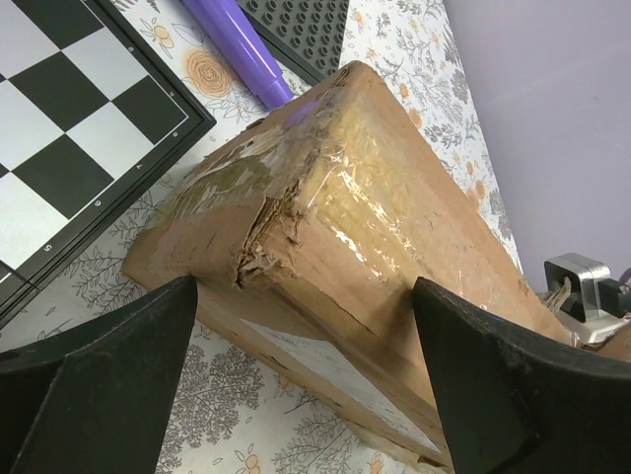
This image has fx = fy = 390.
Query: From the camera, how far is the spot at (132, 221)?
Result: Around 0.250 m.
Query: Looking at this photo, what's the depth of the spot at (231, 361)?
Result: About 0.276 m from the camera.
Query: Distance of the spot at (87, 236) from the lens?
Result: Roughly 0.210 m.
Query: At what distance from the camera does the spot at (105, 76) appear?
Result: That's 0.233 m.
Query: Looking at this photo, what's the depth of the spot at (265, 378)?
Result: Looks like 0.292 m.
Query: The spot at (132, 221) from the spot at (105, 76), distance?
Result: Somewhere around 0.090 m.
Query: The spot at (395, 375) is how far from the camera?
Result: Depth: 0.134 m.
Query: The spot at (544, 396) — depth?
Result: 0.067 m, roughly.
